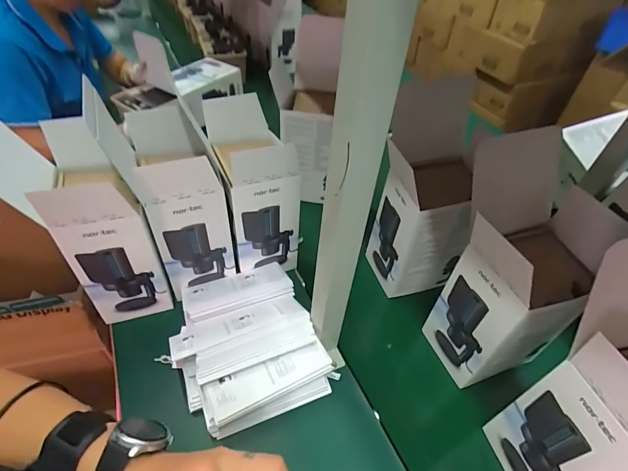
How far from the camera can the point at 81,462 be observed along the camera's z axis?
289 millimetres

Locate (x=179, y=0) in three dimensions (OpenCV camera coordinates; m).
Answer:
(-0.559, -0.975, 1.511)

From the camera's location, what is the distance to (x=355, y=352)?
857mm

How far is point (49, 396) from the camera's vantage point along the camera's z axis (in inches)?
12.66

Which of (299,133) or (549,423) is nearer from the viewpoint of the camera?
(549,423)

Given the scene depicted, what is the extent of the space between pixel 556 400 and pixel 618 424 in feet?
0.213

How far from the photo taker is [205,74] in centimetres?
106.0

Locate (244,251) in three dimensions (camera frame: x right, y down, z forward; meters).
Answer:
(-0.125, 0.028, 0.646)

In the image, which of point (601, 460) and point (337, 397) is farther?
point (337, 397)

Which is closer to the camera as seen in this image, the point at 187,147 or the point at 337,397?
the point at 337,397

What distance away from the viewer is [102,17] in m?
1.446

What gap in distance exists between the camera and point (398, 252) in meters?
0.642

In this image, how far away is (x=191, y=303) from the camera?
0.605 metres

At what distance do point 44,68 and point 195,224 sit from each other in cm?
63.3

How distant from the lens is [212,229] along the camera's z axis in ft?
1.871

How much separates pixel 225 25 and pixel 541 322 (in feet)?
4.746

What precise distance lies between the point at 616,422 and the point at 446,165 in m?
0.421

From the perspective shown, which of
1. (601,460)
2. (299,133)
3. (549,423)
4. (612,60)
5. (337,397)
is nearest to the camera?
(601,460)

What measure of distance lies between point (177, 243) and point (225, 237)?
0.252ft

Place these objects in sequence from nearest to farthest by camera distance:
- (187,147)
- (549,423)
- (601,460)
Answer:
(601,460) → (549,423) → (187,147)

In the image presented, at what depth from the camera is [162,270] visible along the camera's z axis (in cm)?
58.4

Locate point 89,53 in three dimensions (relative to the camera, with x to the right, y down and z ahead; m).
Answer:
(-0.628, -0.508, 1.006)

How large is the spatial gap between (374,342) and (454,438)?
0.241 metres
